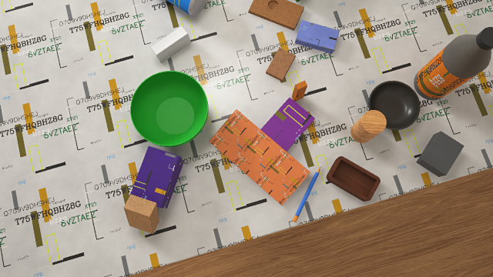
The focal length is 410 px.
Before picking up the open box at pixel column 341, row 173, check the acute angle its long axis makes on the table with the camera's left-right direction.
31°
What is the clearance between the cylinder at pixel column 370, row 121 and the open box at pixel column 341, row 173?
4.2 centimetres
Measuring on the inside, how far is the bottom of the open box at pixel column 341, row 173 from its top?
1.3 centimetres
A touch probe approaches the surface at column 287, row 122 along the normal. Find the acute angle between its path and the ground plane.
90°
